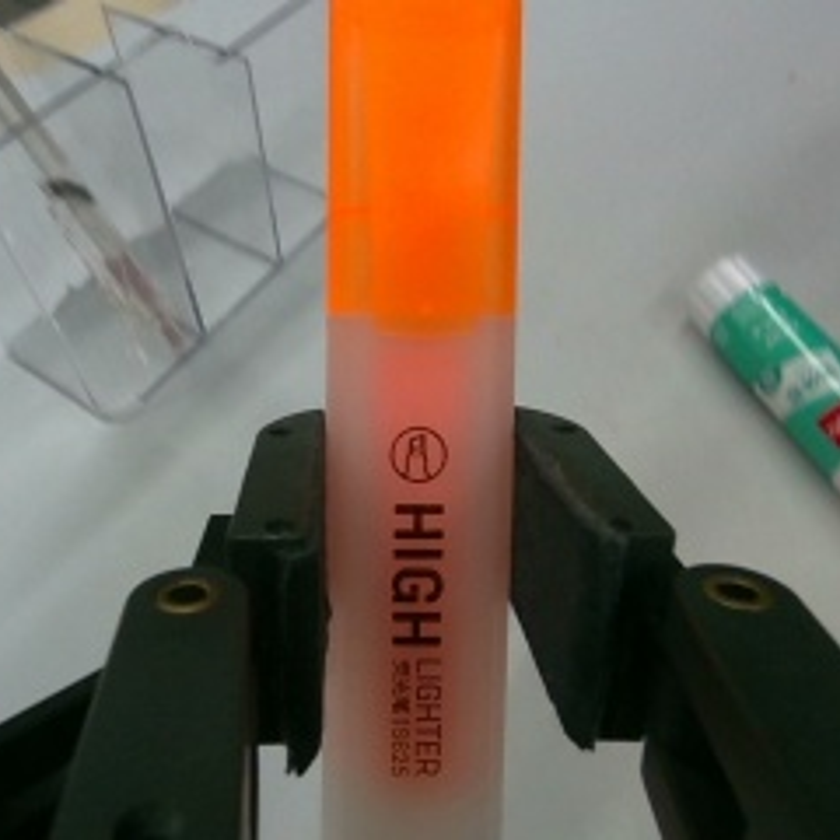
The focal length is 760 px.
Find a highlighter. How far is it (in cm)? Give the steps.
Pixel: (421, 103)
Endpoints: (326, 419), (512, 420)
Apparent span = √((512 - 326)² + (420 - 419)²) = 186 px
Physical span ≈ 2.1 cm
Distance from the camera = focal length × physical span / apparent span = 760 × 2.1 / 186 = 8.6 cm
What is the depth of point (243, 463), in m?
0.230
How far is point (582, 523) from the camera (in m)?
0.074
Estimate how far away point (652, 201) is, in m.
0.287
